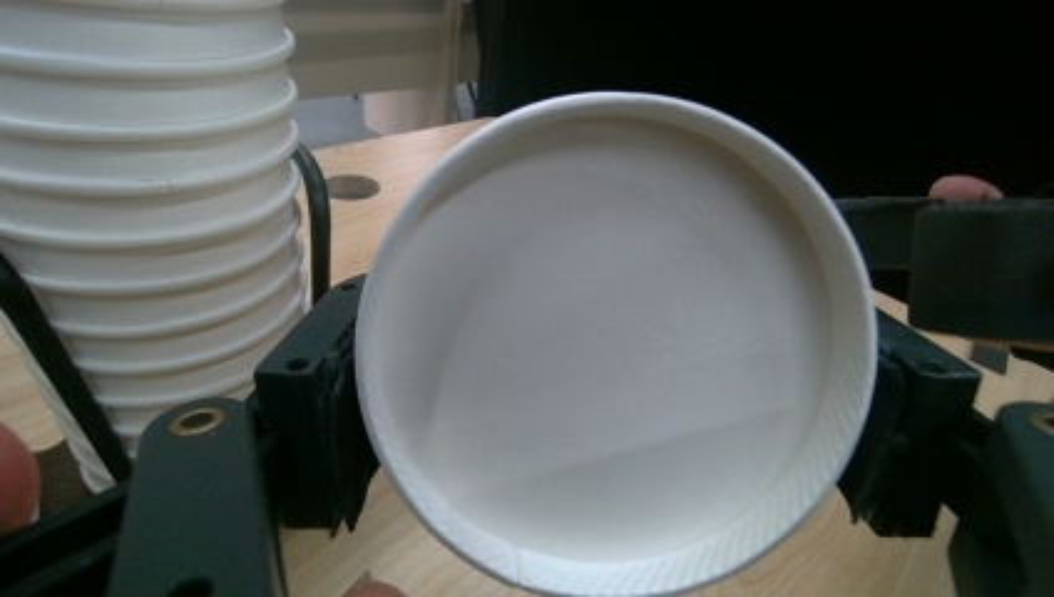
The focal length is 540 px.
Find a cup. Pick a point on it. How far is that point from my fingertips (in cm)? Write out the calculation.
Where the fingertips would meet: pixel (575, 329), depth ≈ 11.2 cm
Cup: pixel (615, 334), depth ≈ 8.0 cm
Forward = object depth - fingertip depth = 8.0 - 11.2 = -3.2 cm
Right of the fingertips ≈ 0.3 cm
Down from the fingertips ≈ -0.1 cm
Total distance = √(forward² + right² + down²) = √((-3.2)² + 0.3² + (-0.1)²) = 3.2 cm
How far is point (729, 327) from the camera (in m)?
0.080
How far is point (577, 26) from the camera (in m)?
1.327
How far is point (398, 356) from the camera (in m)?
0.078
